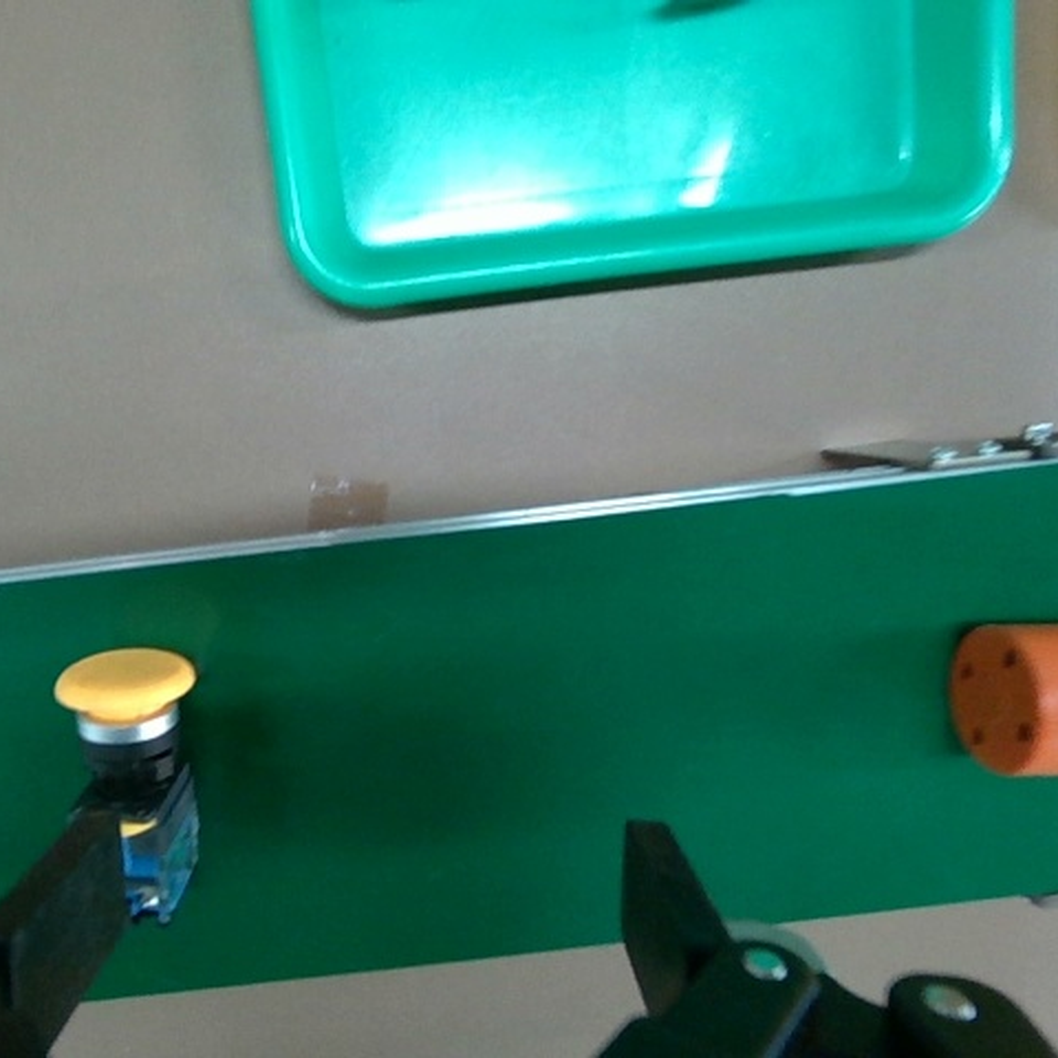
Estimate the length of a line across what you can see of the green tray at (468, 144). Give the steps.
Physical size ≈ 25.2 cm
Opposite edges: (274, 154), (1008, 154)
Apparent size = 1008 - 274 = 734 px
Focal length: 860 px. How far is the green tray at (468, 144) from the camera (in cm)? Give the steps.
Distance from the camera = focal length * physical size / apparent size = 860 * 25.2 / 734 = 29.5 cm
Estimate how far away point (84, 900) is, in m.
0.134
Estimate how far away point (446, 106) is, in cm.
30.7
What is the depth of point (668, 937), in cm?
11.9
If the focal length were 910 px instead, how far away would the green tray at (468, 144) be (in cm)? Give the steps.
Distance from the camera = focal length * physical size / apparent size = 910 * 25.2 / 734 = 31.2 cm
